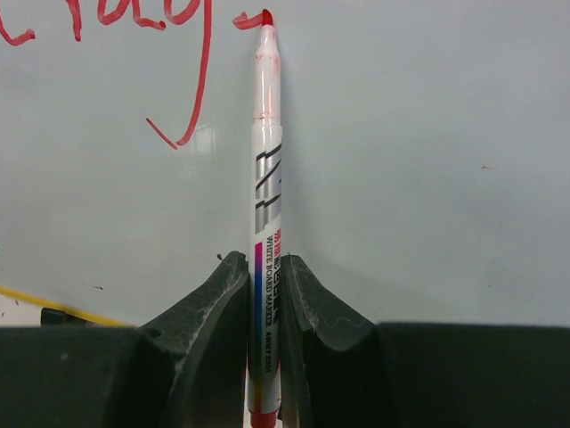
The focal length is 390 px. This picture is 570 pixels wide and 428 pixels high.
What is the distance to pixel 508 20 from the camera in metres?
0.10

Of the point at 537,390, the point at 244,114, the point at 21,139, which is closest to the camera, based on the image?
the point at 537,390

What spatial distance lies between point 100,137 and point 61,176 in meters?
0.03

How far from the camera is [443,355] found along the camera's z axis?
3.2 cm

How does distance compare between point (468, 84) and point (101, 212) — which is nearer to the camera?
point (468, 84)

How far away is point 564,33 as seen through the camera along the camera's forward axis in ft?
0.34

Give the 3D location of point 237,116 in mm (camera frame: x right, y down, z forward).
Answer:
(-17, -35, 137)

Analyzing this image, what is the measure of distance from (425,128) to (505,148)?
2.5 centimetres

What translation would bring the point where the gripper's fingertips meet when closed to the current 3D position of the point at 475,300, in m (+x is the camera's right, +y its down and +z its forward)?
(0.084, 0.016, 0.006)

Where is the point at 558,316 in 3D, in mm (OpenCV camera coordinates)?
(105, 39, 150)

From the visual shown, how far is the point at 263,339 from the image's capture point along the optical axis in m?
0.11

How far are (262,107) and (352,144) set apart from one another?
0.03m

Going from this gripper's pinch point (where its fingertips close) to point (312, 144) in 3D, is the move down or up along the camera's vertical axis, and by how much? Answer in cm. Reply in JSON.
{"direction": "up", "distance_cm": 4.2}

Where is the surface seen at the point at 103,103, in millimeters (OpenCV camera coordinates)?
(-70, -43, 146)

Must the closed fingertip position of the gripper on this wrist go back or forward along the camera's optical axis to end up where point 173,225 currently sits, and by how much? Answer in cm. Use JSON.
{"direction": "forward", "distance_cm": 2.2}

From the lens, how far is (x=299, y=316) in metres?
0.08

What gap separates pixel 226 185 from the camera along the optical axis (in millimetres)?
153

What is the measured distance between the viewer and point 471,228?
13.9cm

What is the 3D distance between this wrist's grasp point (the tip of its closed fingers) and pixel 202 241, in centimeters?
3.7

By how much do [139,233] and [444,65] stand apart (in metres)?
0.14

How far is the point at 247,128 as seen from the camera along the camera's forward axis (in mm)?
138

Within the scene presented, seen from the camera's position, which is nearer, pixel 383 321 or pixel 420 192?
pixel 420 192

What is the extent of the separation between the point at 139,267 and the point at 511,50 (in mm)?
175

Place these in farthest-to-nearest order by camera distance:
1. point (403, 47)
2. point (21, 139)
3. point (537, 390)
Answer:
point (21, 139) > point (403, 47) > point (537, 390)

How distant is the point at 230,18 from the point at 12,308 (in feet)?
0.81

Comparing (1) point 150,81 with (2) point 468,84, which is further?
(1) point 150,81

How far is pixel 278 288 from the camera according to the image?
4.67 inches
